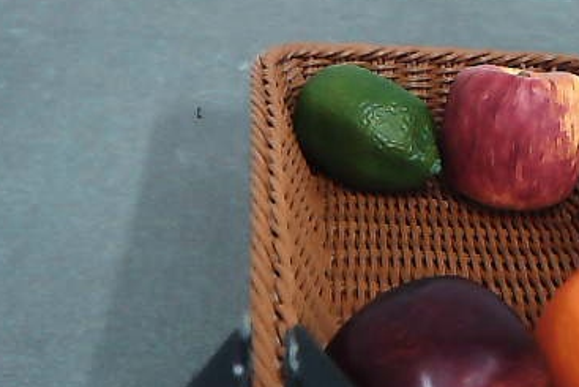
If the arms must not cross, with one working from the image's left and the other from its right, which object goes to the right arm, the apple at (x=516, y=130) or the green fruit at (x=366, y=131)?
=> The apple.
If the camera turned toward the apple at (x=516, y=130) and badly overshot, from which edge of the view would the apple at (x=516, y=130) leave, left or right?
=> Left.
